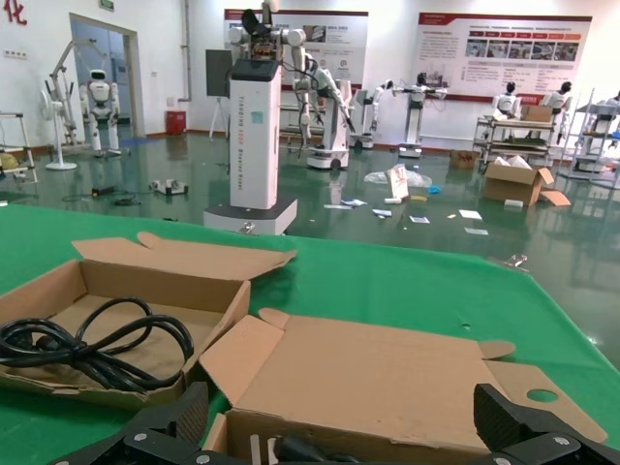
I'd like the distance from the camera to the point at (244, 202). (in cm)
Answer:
The point at (244, 202) has a depth from the camera of 268.2 centimeters.
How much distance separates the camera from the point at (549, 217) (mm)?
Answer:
The camera sees the point at (549, 217) at a depth of 3983 millimeters.
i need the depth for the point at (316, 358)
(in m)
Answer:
The point at (316, 358) sits 0.389 meters from the camera.
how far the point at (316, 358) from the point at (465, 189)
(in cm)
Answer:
The point at (465, 189) lies at a distance from the point at (316, 358) of about 505.6 centimeters.
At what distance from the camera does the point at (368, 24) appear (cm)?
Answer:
The point at (368, 24) appears at a camera distance of 633.7 centimeters.
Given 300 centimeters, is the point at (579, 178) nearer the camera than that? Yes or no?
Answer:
no
